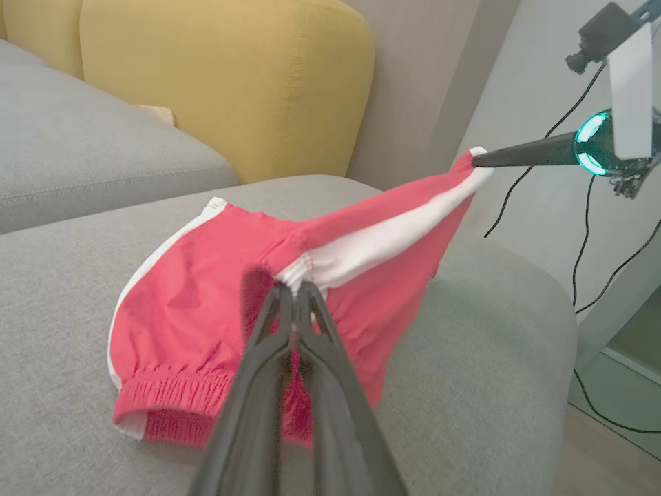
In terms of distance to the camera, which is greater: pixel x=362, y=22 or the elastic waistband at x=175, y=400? Farther: pixel x=362, y=22
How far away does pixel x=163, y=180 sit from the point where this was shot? That's 59.1 centimeters.
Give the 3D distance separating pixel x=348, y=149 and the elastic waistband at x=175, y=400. It comes to 82.7 centimeters.
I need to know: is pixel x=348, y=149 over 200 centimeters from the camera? No
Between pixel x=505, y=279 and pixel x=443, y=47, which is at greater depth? Pixel x=443, y=47 is further away.
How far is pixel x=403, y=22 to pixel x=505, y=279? About 65.6 centimeters apart.
